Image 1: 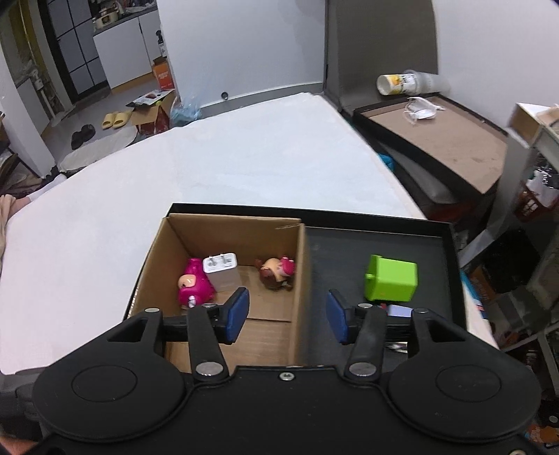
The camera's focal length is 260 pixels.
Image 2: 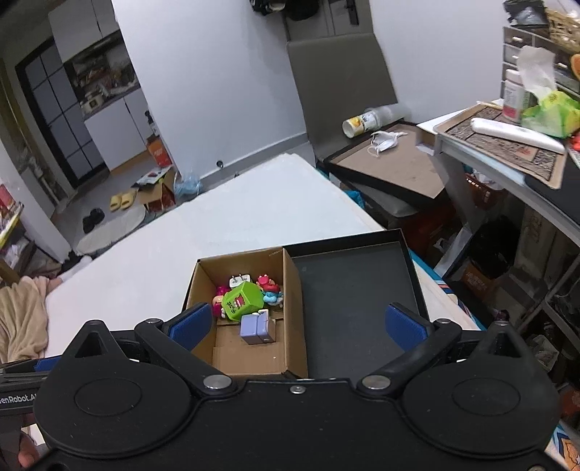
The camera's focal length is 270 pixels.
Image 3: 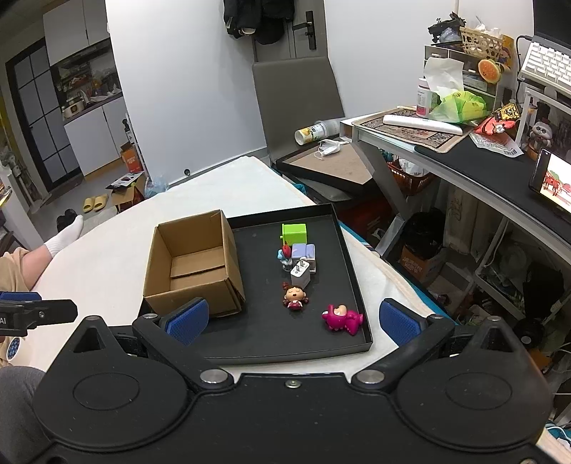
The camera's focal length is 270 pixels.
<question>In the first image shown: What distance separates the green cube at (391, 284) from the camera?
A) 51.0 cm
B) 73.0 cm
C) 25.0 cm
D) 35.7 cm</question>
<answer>C) 25.0 cm</answer>
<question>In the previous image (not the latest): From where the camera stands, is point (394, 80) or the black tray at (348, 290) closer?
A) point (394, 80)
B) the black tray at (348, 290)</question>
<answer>B) the black tray at (348, 290)</answer>
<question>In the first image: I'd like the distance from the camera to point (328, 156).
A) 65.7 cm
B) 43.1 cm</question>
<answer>B) 43.1 cm</answer>
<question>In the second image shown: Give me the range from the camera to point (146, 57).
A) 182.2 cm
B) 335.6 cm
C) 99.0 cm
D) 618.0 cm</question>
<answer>C) 99.0 cm</answer>
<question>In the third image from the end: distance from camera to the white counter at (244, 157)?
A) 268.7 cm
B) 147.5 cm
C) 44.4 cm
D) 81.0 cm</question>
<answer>C) 44.4 cm</answer>
